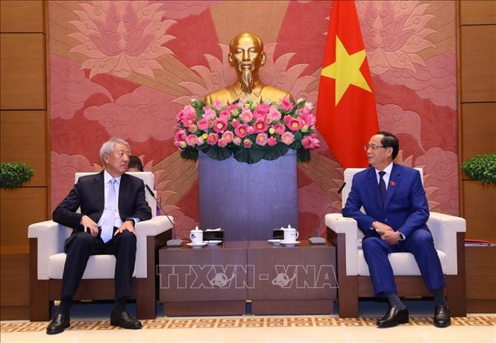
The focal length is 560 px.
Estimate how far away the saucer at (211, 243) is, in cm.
353.3
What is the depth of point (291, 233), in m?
3.482
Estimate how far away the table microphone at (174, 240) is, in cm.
349.4
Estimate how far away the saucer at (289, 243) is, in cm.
347.7
